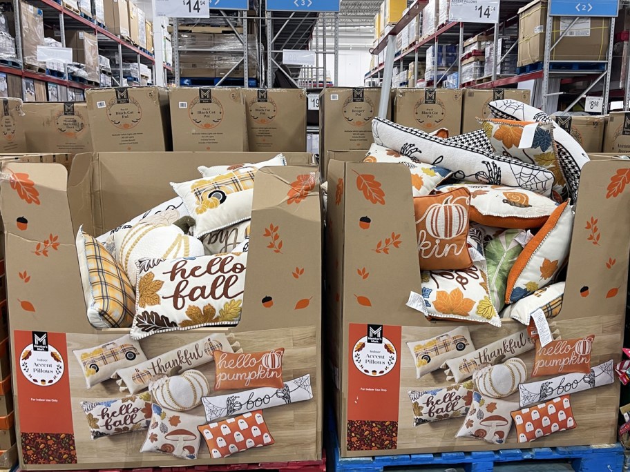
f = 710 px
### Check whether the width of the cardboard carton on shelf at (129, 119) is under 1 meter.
yes

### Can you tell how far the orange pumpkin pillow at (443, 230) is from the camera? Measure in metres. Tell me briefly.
Looks like 2.76 meters.

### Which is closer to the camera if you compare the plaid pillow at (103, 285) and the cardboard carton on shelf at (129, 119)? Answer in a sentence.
The plaid pillow is closer to the camera.

